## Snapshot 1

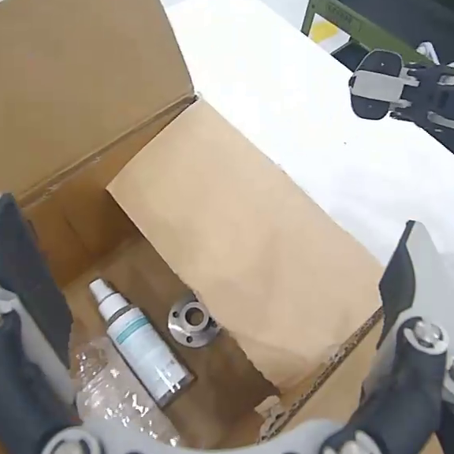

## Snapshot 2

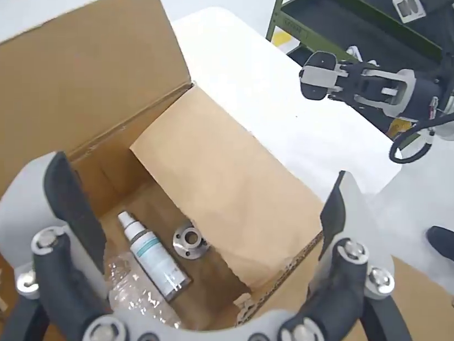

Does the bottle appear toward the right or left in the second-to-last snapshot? left
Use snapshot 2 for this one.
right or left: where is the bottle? left
